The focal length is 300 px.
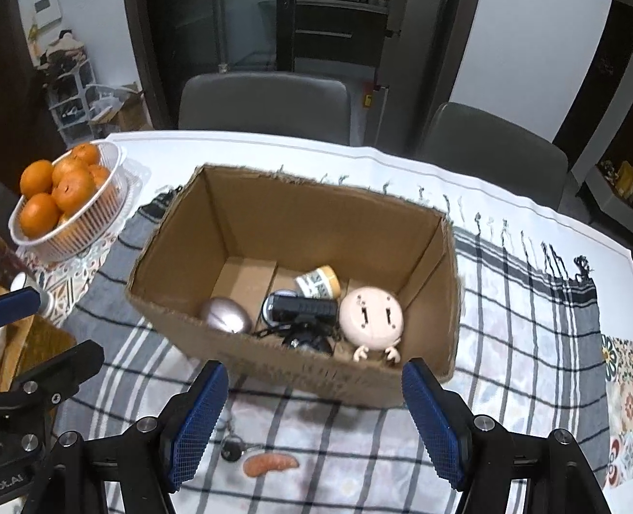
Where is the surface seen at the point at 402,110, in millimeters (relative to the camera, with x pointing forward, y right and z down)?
(1444, 466, -805)

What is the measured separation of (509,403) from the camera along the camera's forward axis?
0.28m

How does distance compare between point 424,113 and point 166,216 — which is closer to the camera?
point 166,216

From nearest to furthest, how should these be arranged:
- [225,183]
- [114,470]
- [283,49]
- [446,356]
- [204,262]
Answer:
[114,470] → [446,356] → [225,183] → [204,262] → [283,49]

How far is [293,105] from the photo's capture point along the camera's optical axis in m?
0.53

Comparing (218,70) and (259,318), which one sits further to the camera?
(218,70)

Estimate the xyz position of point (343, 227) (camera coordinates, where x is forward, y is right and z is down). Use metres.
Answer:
(0.287, 0.026, -0.029)

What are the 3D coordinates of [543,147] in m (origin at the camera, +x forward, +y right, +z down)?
(0.497, 0.510, -0.264)

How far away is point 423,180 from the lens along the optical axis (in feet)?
1.66

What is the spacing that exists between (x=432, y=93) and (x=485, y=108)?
25.3cm

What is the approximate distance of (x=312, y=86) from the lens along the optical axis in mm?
508

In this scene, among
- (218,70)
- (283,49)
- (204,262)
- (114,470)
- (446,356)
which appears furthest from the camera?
(218,70)

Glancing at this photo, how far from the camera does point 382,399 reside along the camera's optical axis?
0.23 m

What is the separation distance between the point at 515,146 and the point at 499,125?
0.189 feet

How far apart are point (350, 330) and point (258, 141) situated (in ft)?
1.38

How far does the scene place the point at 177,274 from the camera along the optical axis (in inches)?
9.99

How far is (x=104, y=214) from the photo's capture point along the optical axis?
1.258 feet

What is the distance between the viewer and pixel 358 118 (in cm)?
201.3

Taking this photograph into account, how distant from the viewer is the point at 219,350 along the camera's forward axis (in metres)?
0.21

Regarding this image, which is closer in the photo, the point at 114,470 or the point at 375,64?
the point at 114,470

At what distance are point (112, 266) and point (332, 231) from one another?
1.044ft

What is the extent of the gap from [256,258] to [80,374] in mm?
274

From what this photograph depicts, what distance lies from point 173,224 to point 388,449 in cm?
30.1
